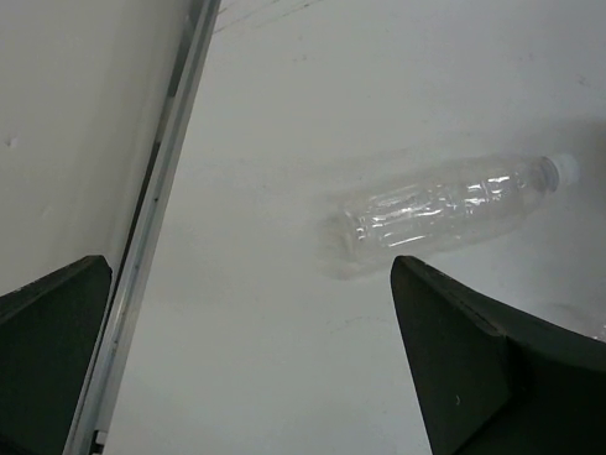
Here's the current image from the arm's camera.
pixel <529, 346> depth value = 3.1 inches
pixel <511, 322> distance from lens = 3.7 inches
pixel <178, 392> depth from viewpoint = 16.8 inches
distance camera to pixel <90, 250> = 19.1 inches
